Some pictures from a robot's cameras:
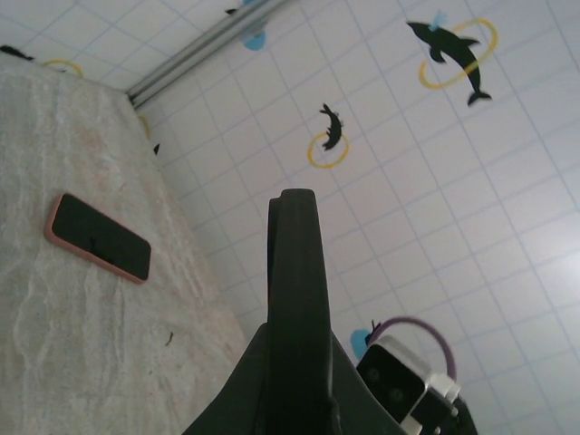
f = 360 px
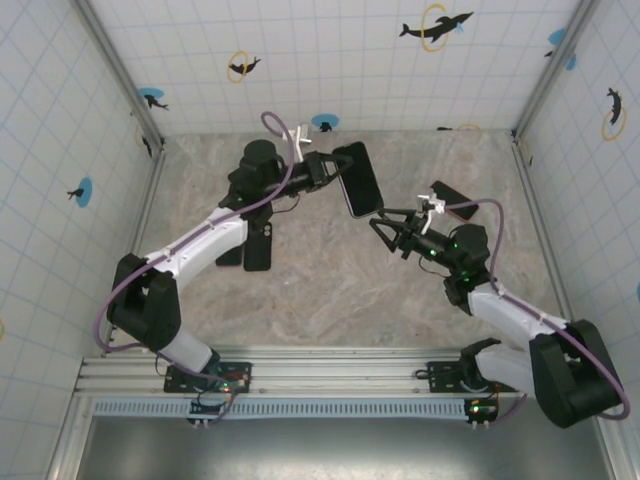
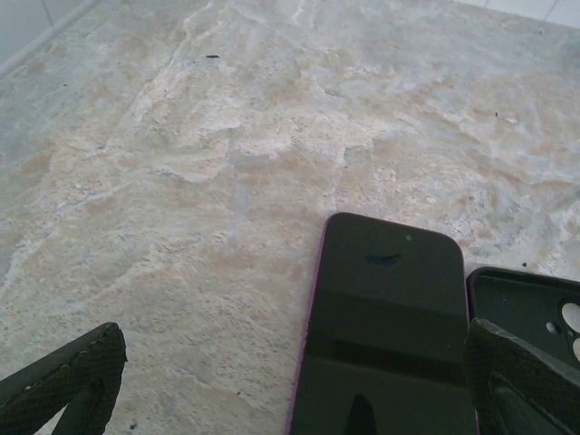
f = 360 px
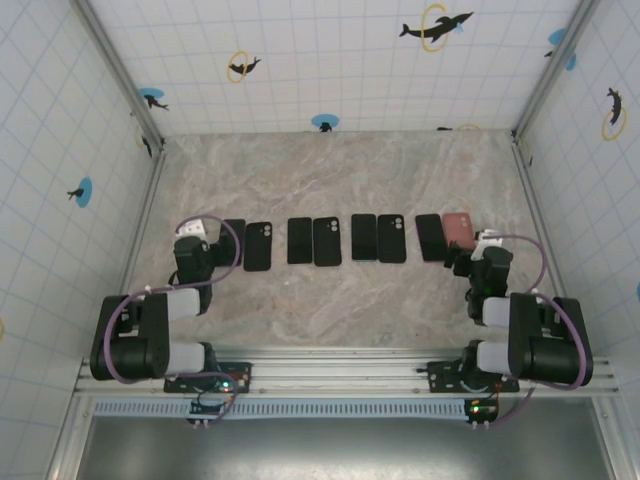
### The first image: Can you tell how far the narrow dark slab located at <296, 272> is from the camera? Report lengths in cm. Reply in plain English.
The estimated depth of the narrow dark slab located at <296, 272> from the camera is 7.6 centimeters.

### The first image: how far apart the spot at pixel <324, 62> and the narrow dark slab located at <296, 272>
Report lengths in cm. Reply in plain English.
The distance of the spot at pixel <324, 62> from the narrow dark slab located at <296, 272> is about 65.4 centimeters.

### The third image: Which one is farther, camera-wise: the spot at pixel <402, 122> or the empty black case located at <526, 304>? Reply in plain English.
When the spot at pixel <402, 122> and the empty black case located at <526, 304> are compared by camera distance, the farther is the spot at pixel <402, 122>.

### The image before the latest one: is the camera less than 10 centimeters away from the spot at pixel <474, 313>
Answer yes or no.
No

